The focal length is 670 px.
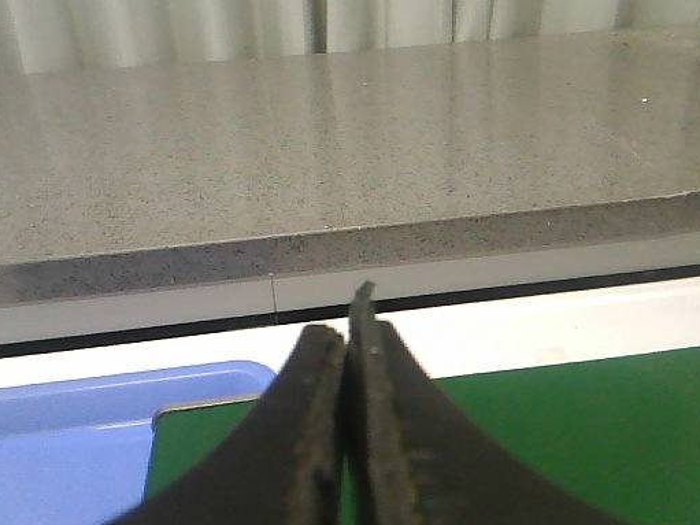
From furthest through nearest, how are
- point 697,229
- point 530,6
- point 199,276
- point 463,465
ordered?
point 530,6
point 697,229
point 199,276
point 463,465

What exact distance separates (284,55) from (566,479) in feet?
2.886

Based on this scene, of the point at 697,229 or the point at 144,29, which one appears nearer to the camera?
the point at 697,229

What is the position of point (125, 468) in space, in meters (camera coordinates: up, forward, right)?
(-0.141, 0.480, -0.155)

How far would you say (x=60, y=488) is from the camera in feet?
1.535

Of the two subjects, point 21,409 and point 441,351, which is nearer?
point 21,409

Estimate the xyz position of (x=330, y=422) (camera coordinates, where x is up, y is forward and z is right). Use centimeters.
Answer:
(-1.9, 8.1, -0.2)

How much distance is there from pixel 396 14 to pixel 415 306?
0.632 m

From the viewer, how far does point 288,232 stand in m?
0.576

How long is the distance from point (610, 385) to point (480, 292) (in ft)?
0.692

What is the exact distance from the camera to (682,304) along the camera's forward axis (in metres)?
0.628

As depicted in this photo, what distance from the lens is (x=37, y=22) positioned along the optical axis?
101.3 cm

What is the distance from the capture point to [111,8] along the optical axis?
3.320 feet

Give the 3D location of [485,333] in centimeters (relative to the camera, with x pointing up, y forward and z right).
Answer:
(-6.2, 60.1, 11.9)

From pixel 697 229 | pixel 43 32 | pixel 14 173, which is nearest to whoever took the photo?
pixel 697 229

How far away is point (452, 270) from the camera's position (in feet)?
2.030

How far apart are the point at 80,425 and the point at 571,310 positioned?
0.426m

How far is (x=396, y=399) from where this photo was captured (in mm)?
85

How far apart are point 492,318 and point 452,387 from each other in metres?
0.190

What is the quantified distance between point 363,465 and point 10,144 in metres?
0.808

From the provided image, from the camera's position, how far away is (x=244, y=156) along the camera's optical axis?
72.1 cm

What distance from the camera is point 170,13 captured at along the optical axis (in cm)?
105.7

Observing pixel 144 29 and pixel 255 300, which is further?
pixel 144 29
